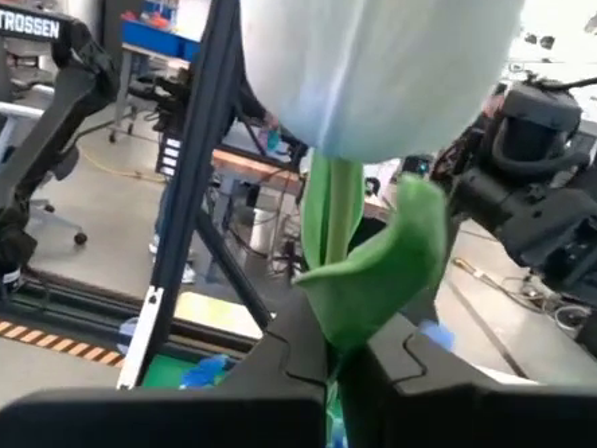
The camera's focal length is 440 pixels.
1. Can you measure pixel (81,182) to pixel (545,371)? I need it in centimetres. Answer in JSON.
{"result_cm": 328.9}
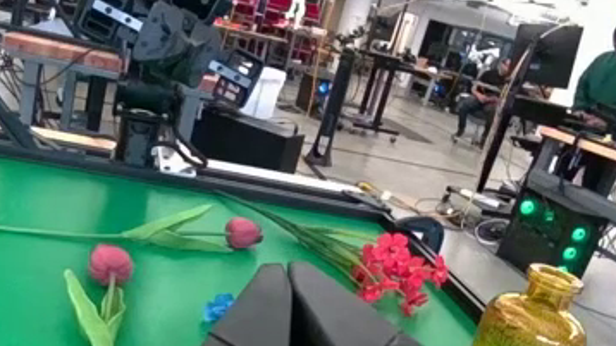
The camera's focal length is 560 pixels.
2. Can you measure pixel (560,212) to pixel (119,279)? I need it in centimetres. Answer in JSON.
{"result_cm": 331.4}
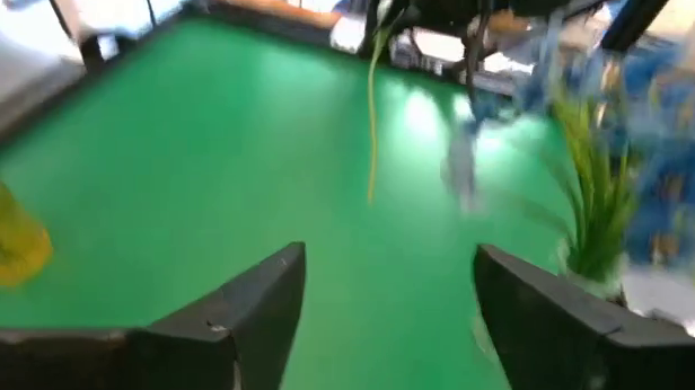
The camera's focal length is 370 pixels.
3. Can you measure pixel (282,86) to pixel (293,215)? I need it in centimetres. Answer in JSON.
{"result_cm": 25.8}
